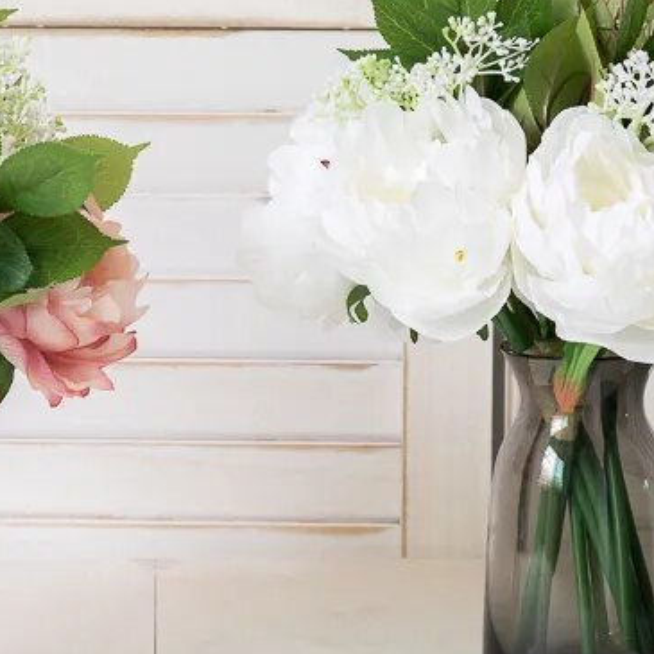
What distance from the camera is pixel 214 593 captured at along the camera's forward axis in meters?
1.11

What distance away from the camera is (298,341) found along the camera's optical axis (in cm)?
120

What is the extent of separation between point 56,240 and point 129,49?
409 mm

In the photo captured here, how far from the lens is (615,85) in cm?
79

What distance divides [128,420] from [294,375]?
0.13 m

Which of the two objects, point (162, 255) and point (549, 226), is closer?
point (549, 226)

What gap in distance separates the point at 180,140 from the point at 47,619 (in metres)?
0.35

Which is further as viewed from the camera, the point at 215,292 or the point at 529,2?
the point at 215,292

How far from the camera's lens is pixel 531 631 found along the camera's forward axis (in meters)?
0.89

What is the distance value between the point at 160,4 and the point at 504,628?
52 cm

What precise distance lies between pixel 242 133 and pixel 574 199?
454mm

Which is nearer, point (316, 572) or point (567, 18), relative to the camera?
point (567, 18)

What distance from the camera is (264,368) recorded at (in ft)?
3.91

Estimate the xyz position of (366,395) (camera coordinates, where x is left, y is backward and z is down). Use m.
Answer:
(-0.03, -1.20, 0.05)

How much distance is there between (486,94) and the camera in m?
0.84

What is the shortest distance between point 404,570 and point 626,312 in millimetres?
452

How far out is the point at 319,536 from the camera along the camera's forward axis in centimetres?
122

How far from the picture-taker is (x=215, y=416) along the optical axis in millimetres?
1196

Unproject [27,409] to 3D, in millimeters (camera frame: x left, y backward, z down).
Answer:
(221, -1186, 61)

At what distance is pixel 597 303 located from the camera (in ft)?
2.48

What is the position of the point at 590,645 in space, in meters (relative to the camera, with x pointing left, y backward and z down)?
(-0.14, -0.89, 0.17)
